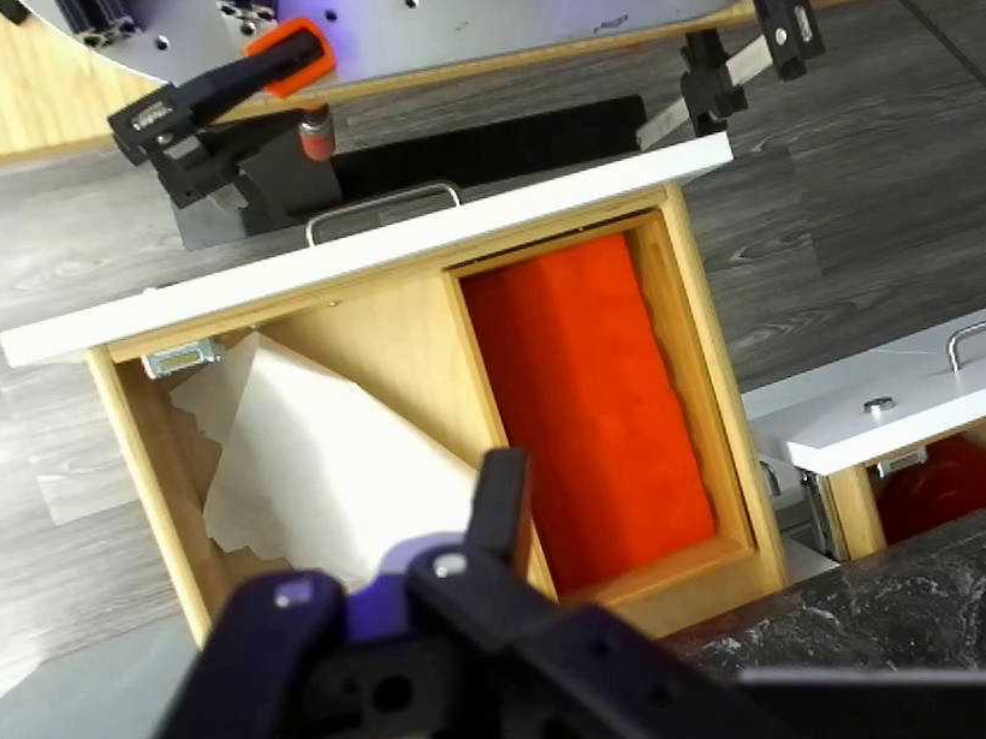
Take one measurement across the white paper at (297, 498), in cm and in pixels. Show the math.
Real size ≈ 13.5 cm
Edge pixels: (265, 558), (358, 387)
Size in pixels = √((358 - 265)² + (558 - 387)²) = 195 px
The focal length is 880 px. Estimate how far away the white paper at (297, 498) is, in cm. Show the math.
Depth = focal length × real size / size in pixels = 880 × 13.5 / 195 = 60.9 cm
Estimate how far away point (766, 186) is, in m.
1.460
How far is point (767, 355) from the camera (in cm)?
147.9
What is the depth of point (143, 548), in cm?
128.0
